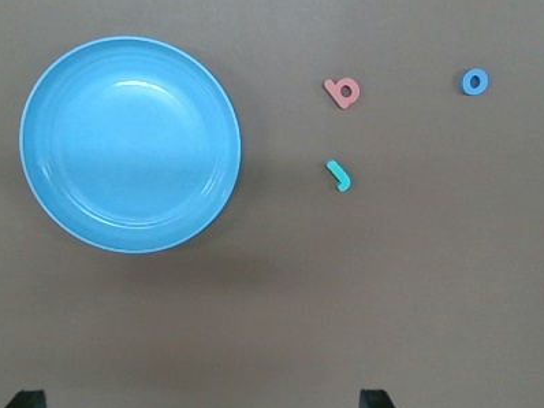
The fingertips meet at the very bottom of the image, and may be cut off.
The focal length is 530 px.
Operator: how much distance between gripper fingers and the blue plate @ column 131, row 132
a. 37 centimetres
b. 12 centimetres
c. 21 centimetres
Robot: a
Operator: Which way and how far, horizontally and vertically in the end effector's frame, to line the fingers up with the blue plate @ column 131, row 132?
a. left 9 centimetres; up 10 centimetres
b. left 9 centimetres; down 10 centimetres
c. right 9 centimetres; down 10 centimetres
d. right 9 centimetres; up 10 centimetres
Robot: a
